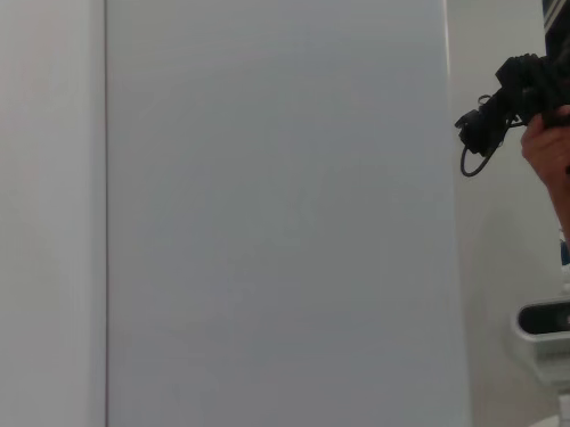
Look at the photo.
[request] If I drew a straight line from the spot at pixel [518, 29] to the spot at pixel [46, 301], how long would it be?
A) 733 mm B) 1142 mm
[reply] B
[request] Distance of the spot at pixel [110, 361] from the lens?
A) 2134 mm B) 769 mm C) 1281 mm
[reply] B
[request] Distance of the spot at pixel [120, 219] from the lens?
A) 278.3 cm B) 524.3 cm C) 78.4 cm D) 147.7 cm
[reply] C
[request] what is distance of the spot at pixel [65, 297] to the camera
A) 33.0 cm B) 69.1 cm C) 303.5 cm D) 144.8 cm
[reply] B
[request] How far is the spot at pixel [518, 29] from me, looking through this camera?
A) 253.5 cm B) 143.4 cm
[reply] B
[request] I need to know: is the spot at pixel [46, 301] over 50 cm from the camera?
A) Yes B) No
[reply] A
